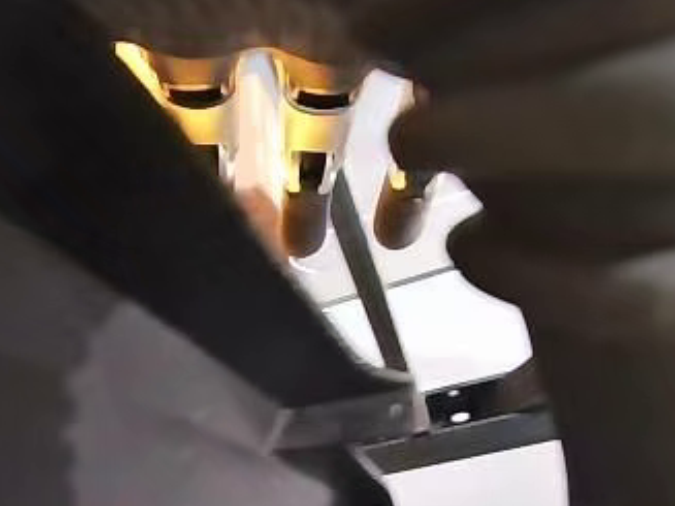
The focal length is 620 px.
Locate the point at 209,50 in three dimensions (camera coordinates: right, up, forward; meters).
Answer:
(-0.019, 0.029, 0.094)

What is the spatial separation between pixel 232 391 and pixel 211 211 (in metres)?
0.048

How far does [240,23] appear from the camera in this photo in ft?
0.288

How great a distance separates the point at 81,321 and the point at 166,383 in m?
0.022

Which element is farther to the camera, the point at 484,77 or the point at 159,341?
the point at 159,341

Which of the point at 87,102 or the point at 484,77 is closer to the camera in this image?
the point at 484,77

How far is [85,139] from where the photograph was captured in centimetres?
9.6

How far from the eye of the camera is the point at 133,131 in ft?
0.318

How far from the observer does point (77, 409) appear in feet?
0.317

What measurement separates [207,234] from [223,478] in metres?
0.048

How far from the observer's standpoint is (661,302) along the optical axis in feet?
0.196

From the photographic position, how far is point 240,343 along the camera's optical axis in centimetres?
13.2

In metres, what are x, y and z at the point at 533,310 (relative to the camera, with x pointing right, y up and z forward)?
(0.021, -0.007, 0.070)

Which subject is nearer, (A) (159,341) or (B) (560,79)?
(B) (560,79)

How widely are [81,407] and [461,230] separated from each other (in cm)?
6.7

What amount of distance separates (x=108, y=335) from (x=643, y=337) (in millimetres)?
85

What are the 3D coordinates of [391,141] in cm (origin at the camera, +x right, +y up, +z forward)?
(0.6, 1.3, 7.8)

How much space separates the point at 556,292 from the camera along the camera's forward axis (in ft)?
0.219

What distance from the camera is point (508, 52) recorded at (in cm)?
6.2

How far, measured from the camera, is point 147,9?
87 millimetres
